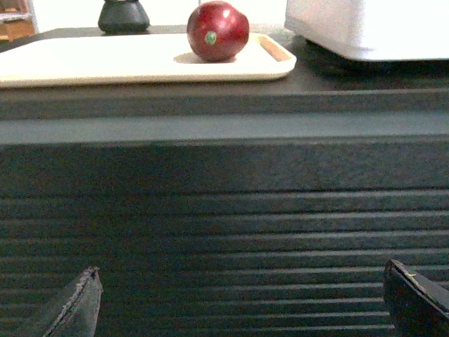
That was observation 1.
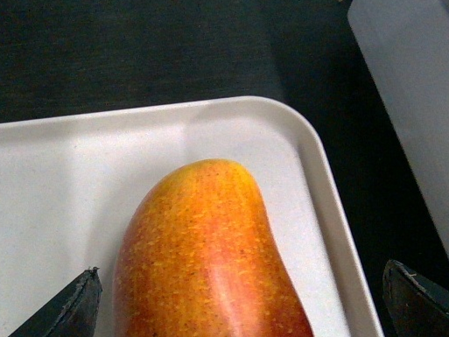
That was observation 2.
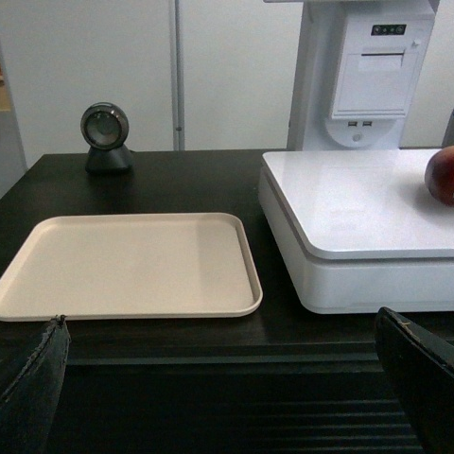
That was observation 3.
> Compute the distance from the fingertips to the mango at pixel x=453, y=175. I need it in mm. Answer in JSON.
{"result_mm": 401}
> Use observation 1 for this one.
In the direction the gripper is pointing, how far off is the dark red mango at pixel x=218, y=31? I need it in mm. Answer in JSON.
{"result_mm": 294}
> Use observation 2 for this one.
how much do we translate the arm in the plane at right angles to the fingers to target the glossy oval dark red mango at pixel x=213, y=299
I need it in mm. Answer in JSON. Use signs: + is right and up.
{"right_mm": -7, "up_mm": -6}
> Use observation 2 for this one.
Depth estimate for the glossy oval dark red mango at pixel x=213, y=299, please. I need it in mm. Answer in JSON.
{"result_mm": 99}
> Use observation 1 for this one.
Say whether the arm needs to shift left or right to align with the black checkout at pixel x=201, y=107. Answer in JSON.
{"result": "left"}
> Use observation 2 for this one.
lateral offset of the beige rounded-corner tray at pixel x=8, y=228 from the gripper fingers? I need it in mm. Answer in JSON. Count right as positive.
{"right_mm": -102}
